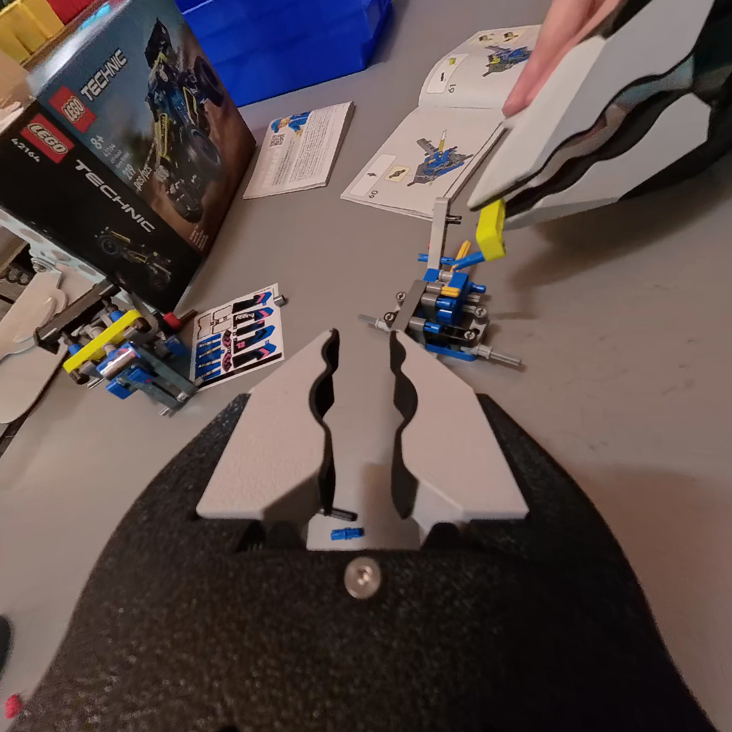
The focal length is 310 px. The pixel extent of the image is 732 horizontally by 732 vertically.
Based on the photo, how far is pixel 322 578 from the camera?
1.96 inches

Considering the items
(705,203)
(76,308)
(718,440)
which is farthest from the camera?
(76,308)

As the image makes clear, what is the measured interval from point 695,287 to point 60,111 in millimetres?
397

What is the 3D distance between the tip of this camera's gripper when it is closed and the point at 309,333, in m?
0.089

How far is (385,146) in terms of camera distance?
0.299 meters

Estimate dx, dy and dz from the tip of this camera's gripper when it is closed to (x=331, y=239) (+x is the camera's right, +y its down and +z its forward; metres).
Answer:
(-0.030, -0.096, 0.115)

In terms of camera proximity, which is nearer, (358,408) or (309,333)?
(358,408)

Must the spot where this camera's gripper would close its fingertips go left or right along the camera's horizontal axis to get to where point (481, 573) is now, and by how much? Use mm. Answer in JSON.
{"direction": "right", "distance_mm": 19}

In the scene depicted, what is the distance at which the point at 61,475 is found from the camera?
24.2 cm

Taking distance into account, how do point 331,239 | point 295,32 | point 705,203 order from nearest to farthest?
point 705,203
point 331,239
point 295,32

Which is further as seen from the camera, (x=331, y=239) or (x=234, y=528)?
(x=331, y=239)

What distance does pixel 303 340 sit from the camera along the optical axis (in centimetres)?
22.9

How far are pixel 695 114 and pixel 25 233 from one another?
0.369 m

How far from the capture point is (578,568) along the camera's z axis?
0.055 m

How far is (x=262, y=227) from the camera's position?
1.007ft

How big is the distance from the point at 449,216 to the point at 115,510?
29.7cm

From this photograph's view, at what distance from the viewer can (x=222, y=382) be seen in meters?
0.235

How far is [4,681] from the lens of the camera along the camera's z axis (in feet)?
0.600

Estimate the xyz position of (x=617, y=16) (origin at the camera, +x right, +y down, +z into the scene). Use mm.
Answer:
(87, -121, 106)

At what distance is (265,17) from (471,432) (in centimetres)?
51.9

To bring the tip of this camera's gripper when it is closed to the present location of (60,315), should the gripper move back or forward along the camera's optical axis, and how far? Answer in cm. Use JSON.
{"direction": "forward", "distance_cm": 5.6}

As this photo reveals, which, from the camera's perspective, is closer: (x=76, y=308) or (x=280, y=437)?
(x=280, y=437)

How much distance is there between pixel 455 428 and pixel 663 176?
0.540 feet

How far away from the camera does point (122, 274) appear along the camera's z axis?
24.4 cm

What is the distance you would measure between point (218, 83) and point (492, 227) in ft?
1.224

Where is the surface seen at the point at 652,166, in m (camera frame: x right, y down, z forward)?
(0.128, -0.089, 0.138)

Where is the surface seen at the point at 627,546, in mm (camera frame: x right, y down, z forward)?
(109, 75, 128)
